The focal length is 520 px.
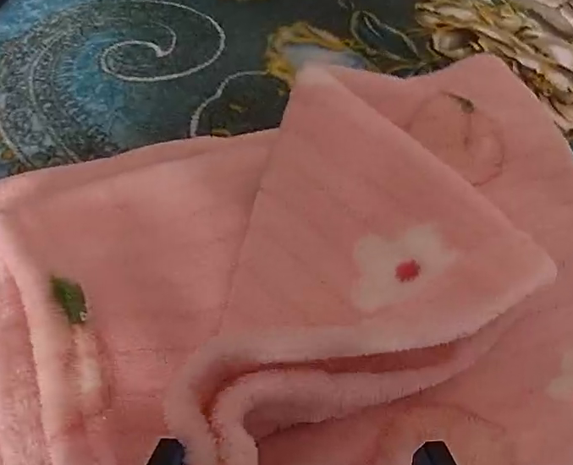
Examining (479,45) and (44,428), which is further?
(479,45)

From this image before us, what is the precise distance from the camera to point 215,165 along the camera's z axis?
187 mm

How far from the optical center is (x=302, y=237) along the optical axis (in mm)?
161

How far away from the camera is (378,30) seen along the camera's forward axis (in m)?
0.337

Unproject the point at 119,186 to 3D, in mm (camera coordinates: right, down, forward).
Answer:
(-59, -17, 177)

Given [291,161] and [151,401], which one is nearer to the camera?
[151,401]

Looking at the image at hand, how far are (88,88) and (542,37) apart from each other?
36.6 cm

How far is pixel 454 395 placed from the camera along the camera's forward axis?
139 millimetres

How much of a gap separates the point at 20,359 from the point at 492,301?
5.52 inches

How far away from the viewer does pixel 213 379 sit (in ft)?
0.397

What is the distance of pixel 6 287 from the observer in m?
0.151

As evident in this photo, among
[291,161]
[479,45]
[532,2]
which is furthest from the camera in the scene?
[532,2]

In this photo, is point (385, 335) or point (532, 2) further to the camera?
point (532, 2)

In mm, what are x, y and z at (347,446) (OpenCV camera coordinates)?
(16, 56, 128)

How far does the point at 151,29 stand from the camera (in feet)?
0.985

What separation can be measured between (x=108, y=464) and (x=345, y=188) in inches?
4.32

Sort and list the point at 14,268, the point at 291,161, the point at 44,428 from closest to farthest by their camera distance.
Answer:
1. the point at 44,428
2. the point at 14,268
3. the point at 291,161

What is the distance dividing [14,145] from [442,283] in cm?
21.2

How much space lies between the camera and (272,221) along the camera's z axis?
16.5cm

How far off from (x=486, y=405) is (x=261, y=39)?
25.2 cm

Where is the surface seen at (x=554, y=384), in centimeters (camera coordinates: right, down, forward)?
(8.6, 4.6, 14.4)

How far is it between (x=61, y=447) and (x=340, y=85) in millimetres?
152

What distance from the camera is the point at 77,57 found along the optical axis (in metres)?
0.278
